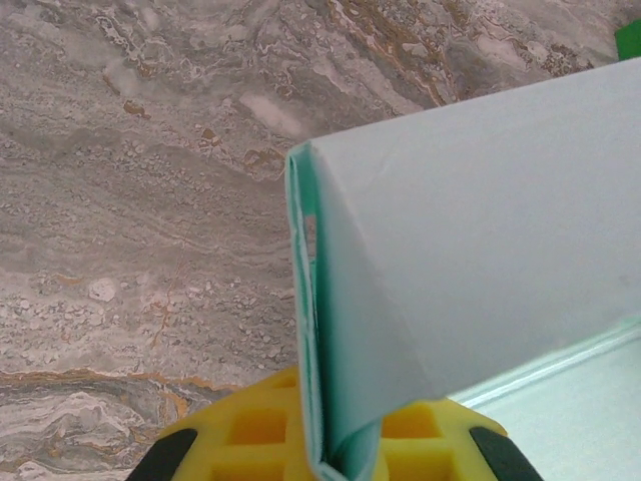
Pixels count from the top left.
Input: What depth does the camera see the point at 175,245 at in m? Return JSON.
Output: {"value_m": 0.182}
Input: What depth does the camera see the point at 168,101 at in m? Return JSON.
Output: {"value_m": 0.185}
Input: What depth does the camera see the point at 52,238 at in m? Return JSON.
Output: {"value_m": 0.167}
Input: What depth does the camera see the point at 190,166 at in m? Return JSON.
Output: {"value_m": 0.186}
